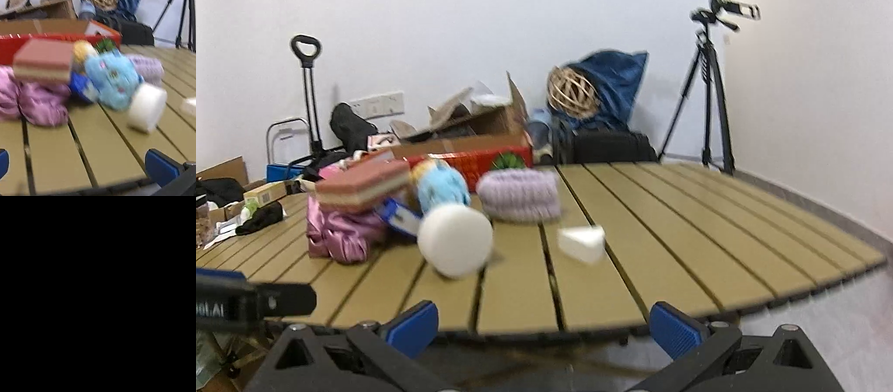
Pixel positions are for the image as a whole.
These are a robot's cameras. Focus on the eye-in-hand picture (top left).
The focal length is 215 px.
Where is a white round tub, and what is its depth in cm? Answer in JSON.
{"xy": [148, 108], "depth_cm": 24.9}
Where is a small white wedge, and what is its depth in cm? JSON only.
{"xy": [194, 107], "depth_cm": 31.6}
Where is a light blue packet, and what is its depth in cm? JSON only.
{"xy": [112, 79], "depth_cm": 30.5}
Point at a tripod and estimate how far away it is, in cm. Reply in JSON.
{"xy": [185, 1], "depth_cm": 102.6}
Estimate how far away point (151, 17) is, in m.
1.325
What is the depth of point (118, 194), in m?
0.197
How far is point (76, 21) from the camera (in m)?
0.682
